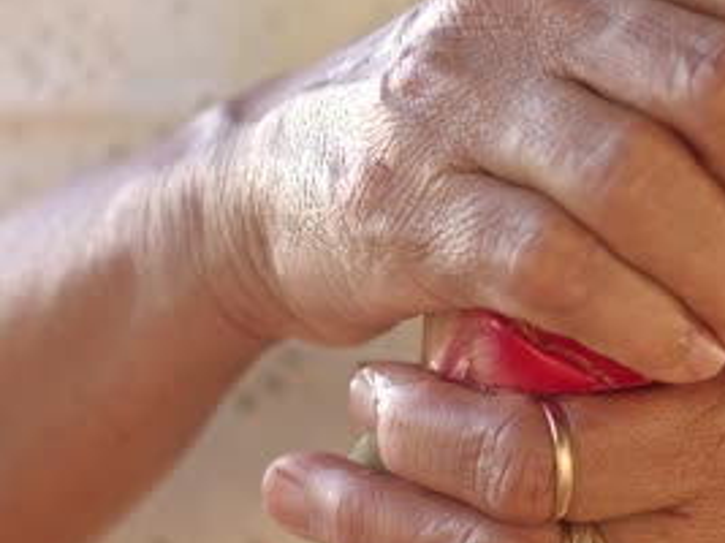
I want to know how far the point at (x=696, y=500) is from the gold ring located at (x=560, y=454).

1.2 inches

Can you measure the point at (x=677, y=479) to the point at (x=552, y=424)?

1.0 inches

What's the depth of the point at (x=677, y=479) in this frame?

20.4 inches

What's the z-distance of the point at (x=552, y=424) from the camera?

20.0 inches

